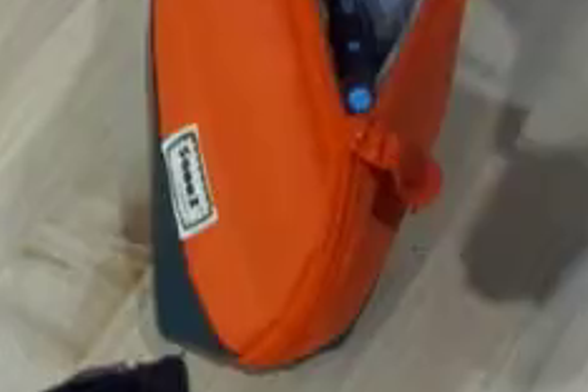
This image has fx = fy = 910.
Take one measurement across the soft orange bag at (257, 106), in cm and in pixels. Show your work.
Real size ~ 10.4 cm
Edge pixels: (154, 102), (443, 115)
Size in the image = sqrt((443 - 154)**2 + (115 - 102)**2) = 289 px
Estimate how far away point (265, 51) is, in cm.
30.4
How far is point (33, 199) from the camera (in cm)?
37.0
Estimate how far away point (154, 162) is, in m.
0.373
